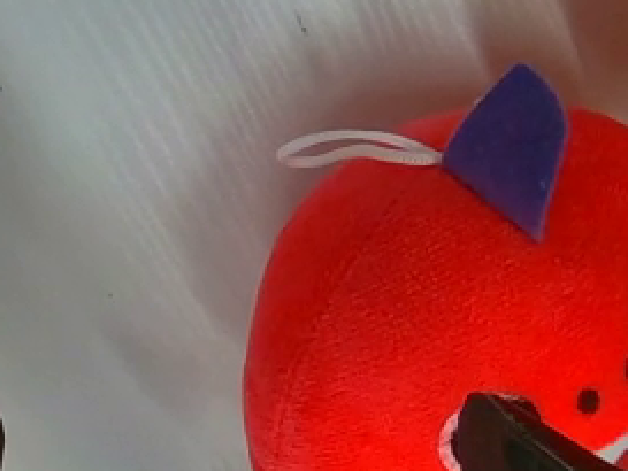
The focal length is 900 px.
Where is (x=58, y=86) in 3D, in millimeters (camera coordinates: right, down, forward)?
(-71, -42, 248)

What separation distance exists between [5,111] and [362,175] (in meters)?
0.105

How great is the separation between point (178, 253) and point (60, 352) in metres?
0.052

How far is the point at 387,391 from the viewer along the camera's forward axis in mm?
196

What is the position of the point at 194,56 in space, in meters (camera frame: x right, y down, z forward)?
(-0.034, -0.049, 0.251)

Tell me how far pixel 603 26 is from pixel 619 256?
9.0 centimetres

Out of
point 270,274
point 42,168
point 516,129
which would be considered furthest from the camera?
point 42,168

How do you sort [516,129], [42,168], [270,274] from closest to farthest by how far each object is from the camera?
1. [516,129]
2. [270,274]
3. [42,168]

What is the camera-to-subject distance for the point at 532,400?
200 mm

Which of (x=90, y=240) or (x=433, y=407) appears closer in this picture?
(x=433, y=407)

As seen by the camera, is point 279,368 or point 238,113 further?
point 238,113

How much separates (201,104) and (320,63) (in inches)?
1.39

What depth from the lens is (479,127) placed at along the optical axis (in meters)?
0.196

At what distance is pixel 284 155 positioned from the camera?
0.224m

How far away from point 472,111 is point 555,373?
59mm

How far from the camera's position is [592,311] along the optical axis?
199mm

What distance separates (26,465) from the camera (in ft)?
0.979

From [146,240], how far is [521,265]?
0.121 meters

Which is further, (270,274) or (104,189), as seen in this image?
(104,189)

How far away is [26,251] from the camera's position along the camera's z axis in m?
0.266

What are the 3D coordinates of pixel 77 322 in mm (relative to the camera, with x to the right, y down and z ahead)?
(-75, 28, 279)

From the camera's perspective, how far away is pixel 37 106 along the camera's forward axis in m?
0.249

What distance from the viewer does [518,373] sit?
0.646 feet
